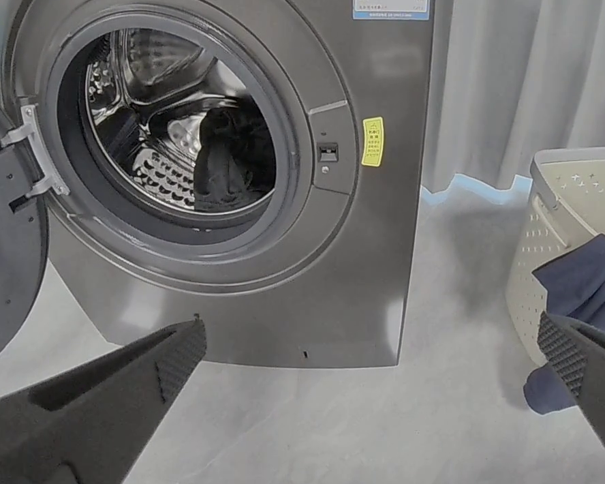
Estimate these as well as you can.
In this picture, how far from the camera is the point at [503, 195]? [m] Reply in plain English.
The depth is 0.985 metres.
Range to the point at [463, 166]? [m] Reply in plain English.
Somewhere near 1.016 metres.
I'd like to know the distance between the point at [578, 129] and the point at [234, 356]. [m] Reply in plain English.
Straight line: 1.046 metres.
